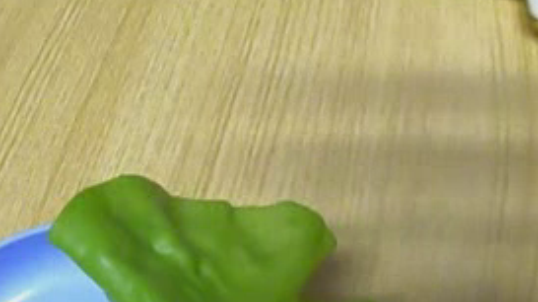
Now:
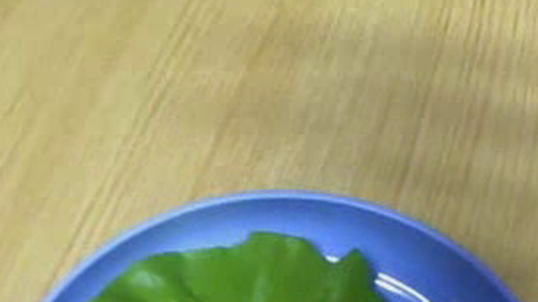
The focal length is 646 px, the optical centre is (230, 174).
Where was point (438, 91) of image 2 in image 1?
[236, 116]
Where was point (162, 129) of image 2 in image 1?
[7, 179]
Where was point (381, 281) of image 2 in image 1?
hidden
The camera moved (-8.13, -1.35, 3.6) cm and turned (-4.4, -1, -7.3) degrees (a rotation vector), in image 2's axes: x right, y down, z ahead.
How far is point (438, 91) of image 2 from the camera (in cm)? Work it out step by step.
In image 1: (236, 116)
Lens distortion: too large to triangulate
Depth ≈ 28.5 cm
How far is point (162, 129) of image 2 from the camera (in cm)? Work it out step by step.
In image 1: (7, 179)
Lens distortion: too large to triangulate
Depth ≈ 30.2 cm
